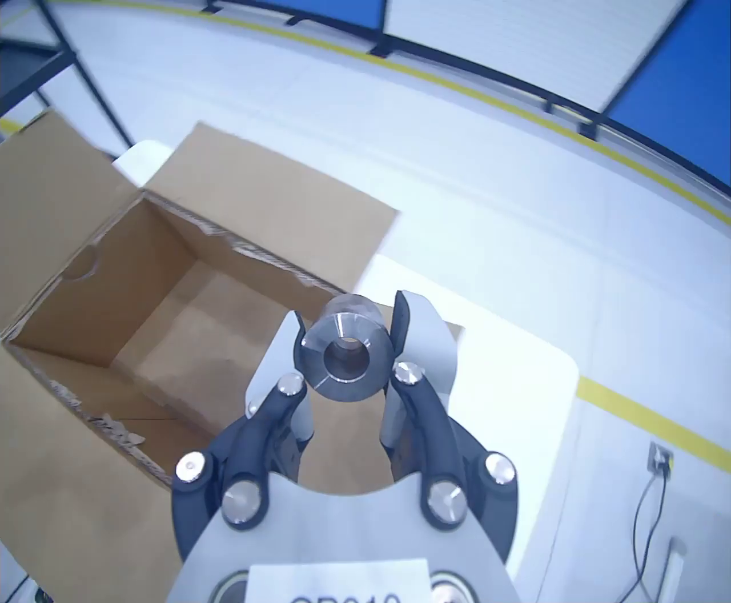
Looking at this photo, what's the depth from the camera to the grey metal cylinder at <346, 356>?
Approx. 4.5 in
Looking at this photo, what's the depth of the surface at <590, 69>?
Approx. 54.8 in
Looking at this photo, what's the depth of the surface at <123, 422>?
Approx. 11.0 in
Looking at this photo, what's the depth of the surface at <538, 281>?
Approx. 48.0 in
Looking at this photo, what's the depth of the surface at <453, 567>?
Approx. 2.0 in
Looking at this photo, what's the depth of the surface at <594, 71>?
Approx. 54.8 in
